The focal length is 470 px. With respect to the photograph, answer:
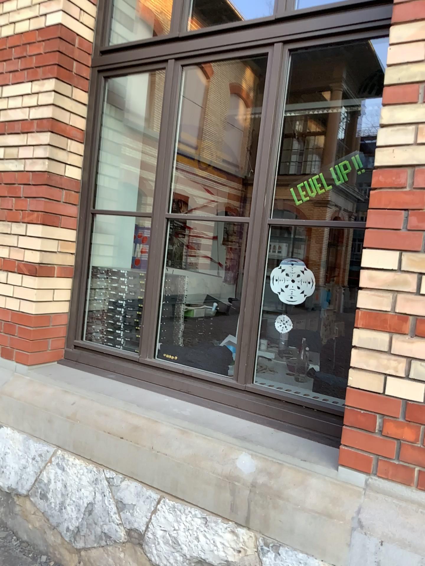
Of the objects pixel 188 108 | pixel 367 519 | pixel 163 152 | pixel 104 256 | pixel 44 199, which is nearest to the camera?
pixel 367 519

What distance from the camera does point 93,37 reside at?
256 cm

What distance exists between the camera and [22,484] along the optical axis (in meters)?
2.40

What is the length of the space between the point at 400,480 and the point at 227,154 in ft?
12.9

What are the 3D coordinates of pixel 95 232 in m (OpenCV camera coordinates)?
(-0.74, -0.29, 3.00)

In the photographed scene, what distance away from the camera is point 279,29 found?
2.06 meters

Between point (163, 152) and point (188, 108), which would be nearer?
point (163, 152)

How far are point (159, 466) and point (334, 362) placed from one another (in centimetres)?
162

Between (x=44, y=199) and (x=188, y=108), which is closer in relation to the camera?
(x=44, y=199)

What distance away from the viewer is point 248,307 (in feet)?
7.00

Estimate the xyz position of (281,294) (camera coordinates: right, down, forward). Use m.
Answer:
(0.32, 0.08, 2.16)

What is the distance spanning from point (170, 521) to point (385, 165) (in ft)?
5.27

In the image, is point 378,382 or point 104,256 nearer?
point 378,382

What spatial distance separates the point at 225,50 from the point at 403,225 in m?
1.29

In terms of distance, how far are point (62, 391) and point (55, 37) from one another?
189 centimetres

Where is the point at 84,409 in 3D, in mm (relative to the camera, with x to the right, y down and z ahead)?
(-607, 630, 2236)

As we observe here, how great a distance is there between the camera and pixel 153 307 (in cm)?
243

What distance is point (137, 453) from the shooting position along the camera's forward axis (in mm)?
2025

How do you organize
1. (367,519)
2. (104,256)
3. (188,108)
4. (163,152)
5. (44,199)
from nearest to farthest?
(367,519) → (163,152) → (44,199) → (104,256) → (188,108)

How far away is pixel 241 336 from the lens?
7.10 ft

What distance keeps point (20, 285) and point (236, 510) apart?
5.44 ft

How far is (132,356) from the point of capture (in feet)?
8.30

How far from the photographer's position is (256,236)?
7.06 feet
